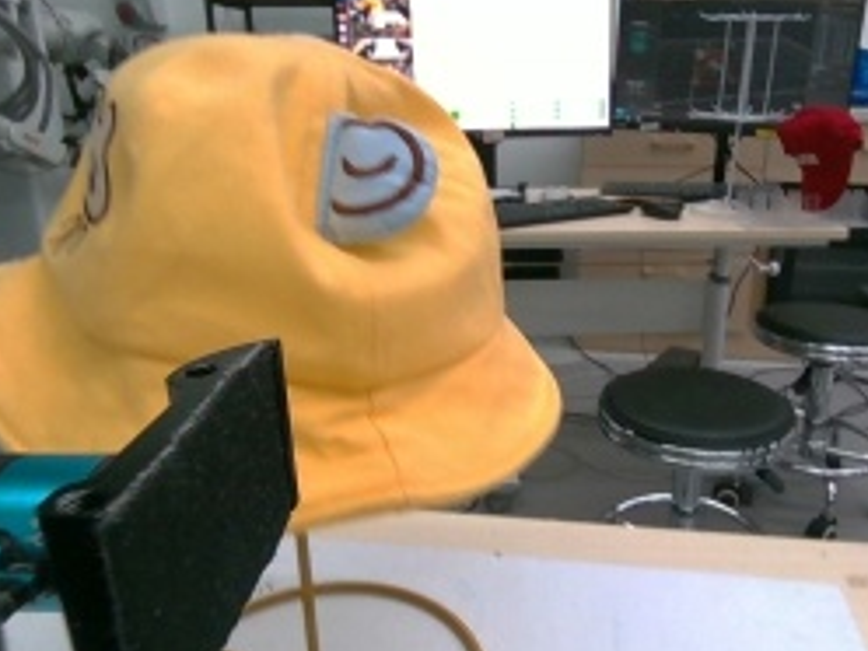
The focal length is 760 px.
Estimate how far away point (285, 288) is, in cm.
20.6
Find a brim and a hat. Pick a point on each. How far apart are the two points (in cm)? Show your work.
Brim: at (411, 446), depth: about 22.5 cm
Hat: at (820, 134), depth: about 147.5 cm
Difference in the image plane: about 76.3 cm
Depth difference = 147.5 - 22.5 = 125.0 cm
Straight-line distance = sqrt(difference in the image plane^2 + depth difference^2) = sqrt(76.3^2 + 125.0^2) = 146.4 cm
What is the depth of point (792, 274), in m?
2.550
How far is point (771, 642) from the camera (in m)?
0.388
